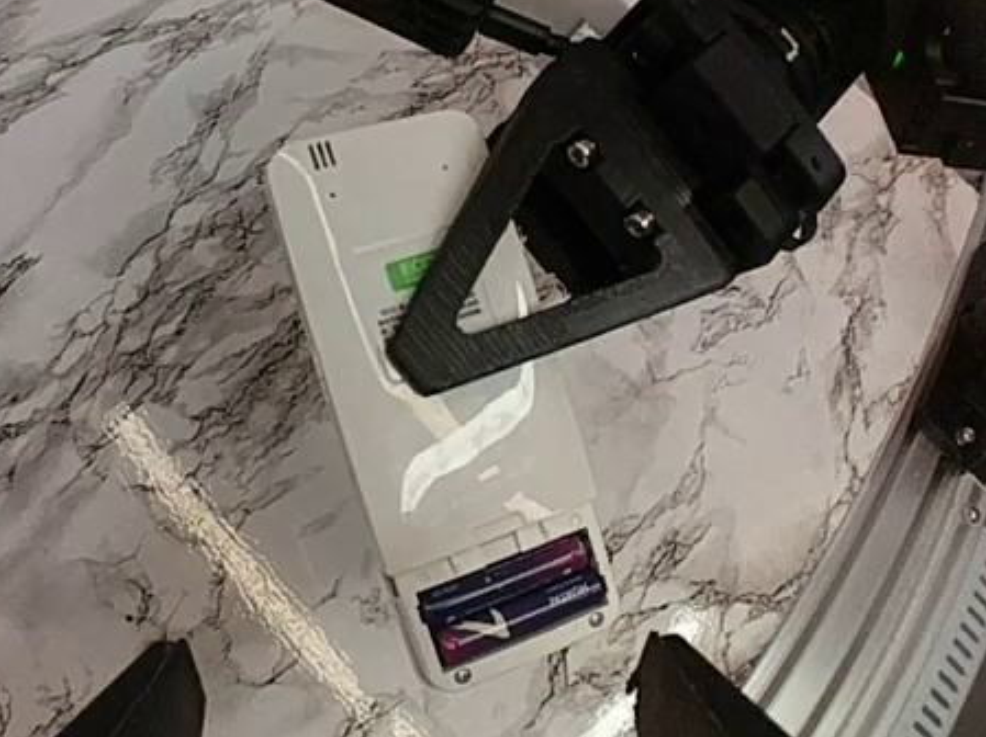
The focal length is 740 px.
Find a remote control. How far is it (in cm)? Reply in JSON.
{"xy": [352, 248], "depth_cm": 16.7}
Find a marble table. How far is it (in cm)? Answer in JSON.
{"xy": [23, 194], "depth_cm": 36.5}
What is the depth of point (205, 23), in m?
0.45
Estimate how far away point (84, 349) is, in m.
0.32
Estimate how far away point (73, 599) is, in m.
0.27
